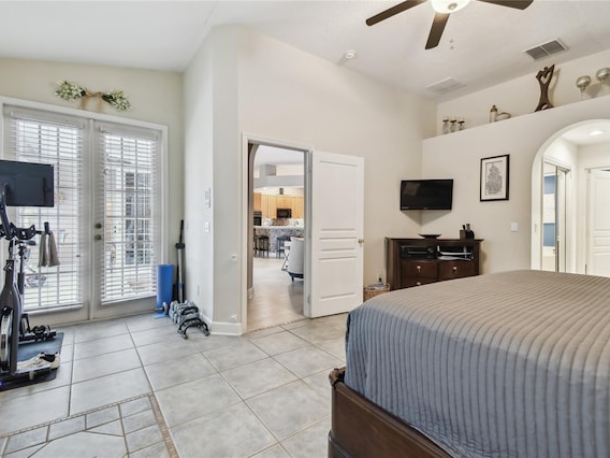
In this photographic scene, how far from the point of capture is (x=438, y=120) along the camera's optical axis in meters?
5.38

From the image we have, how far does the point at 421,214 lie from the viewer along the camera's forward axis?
17.0 ft

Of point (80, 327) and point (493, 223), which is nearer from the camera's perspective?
point (80, 327)

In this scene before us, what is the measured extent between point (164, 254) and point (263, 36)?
2.97 metres

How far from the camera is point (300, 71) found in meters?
3.73

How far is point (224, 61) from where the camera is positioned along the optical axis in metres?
3.21

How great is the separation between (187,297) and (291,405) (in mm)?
2588

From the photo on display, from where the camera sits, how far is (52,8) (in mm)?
2624

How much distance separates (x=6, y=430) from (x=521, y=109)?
6.22 metres

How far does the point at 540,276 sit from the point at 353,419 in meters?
1.66

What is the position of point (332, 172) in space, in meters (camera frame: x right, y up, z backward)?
(0.36, 0.73, -3.93)

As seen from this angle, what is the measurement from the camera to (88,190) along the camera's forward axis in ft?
11.8

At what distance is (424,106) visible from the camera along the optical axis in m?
5.20

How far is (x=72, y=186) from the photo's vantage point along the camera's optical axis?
3.51 meters

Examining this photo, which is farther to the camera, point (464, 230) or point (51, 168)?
point (464, 230)

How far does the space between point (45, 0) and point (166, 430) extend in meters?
3.45

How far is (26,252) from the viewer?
2.76 m

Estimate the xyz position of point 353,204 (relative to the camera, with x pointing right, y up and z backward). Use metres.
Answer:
(0.67, 0.33, -4.12)

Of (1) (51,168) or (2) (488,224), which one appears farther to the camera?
(2) (488,224)

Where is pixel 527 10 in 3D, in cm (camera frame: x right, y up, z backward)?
(222, 218, -302)

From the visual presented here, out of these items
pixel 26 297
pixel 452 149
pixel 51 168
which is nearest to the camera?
pixel 51 168

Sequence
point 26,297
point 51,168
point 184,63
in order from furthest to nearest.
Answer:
point 184,63, point 26,297, point 51,168

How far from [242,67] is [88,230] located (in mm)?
2611
